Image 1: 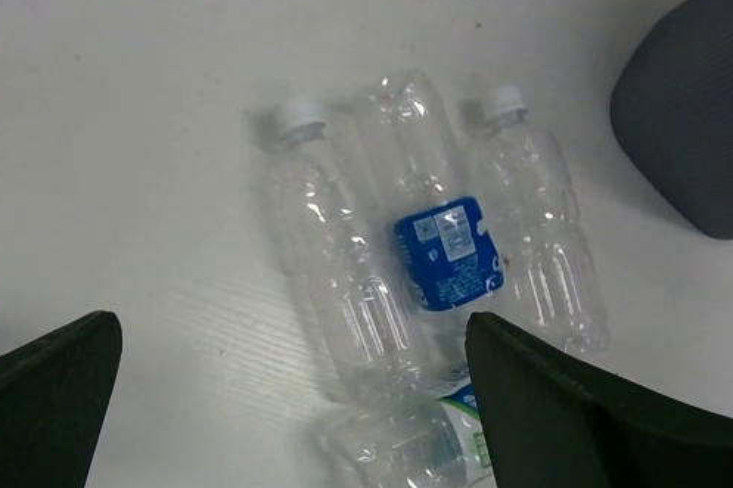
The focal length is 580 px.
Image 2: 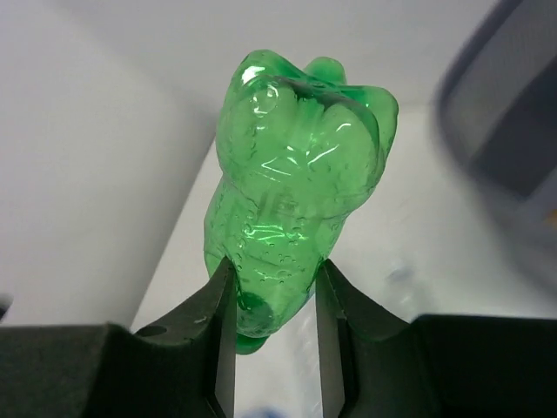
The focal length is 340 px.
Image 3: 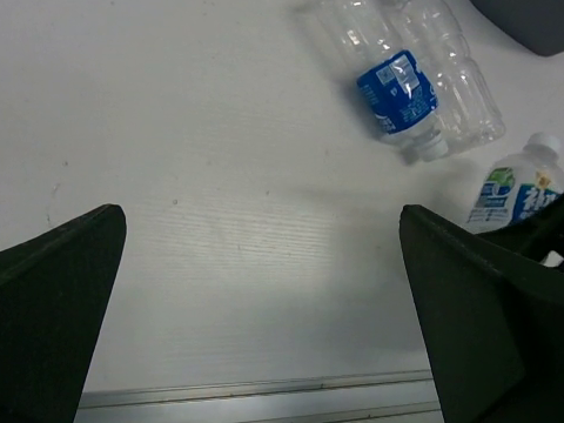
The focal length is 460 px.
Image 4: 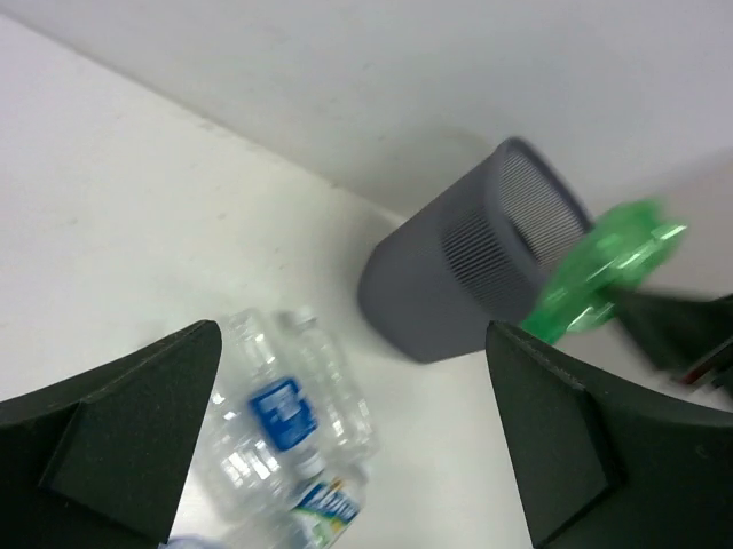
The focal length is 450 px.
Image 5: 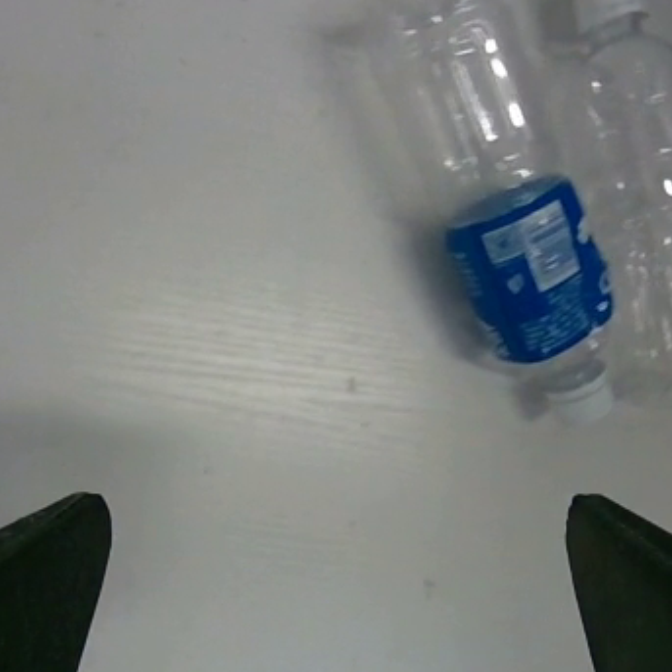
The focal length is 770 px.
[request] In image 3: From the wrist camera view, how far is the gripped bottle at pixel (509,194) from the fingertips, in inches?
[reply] About 12.8 in.
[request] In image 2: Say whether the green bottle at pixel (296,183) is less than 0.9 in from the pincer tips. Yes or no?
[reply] no
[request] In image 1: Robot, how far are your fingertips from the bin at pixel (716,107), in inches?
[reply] I'd put it at 17.3 in.
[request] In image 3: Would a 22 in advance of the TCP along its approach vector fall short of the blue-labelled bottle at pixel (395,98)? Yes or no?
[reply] no
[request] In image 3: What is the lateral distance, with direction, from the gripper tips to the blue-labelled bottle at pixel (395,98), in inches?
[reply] Roughly 4.7 in right for the blue-labelled bottle at pixel (395,98).
